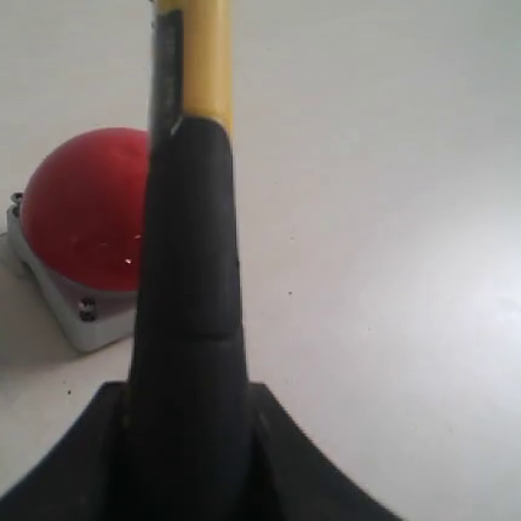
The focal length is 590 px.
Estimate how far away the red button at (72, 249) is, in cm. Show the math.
Real size: about 9.1 cm
Endpoints: (66, 334), (82, 134)
Size in the image = sqrt((82 - 66)^2 + (334 - 134)^2) = 201 px
Distance from the camera = focal length * real size / size in the image = 590 * 9.1 / 201 = 26.7 cm
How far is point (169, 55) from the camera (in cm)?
11.0
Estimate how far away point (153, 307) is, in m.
0.091
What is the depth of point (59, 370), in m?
0.267
